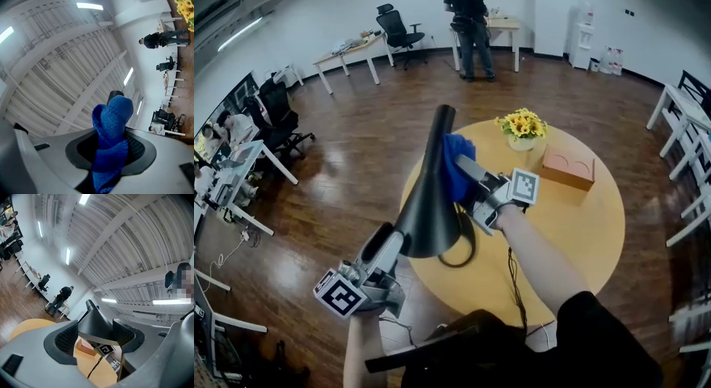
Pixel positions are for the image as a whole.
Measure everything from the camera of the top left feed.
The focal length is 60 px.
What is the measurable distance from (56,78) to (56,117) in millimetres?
1056

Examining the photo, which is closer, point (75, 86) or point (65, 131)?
point (65, 131)

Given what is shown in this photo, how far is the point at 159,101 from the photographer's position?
3.668 m

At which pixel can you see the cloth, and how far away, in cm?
(112, 141), 7.0 cm

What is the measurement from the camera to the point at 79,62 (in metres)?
1.804

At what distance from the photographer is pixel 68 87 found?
1.762 metres

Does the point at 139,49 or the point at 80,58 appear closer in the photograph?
the point at 80,58

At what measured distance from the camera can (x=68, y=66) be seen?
65.19 inches

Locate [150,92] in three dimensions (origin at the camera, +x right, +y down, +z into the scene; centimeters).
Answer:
(407.7, -32.2, 381.7)

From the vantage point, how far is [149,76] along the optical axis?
116.73 inches

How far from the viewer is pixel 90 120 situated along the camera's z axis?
232.3 cm

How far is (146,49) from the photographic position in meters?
1.994

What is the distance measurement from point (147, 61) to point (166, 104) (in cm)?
410.2

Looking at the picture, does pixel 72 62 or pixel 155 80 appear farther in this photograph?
pixel 155 80

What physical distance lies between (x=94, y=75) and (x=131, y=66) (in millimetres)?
2693

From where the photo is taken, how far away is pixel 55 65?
1.460 m

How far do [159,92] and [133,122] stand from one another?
3193mm

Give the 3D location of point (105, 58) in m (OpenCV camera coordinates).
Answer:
(0.313, -1.597, 2.377)
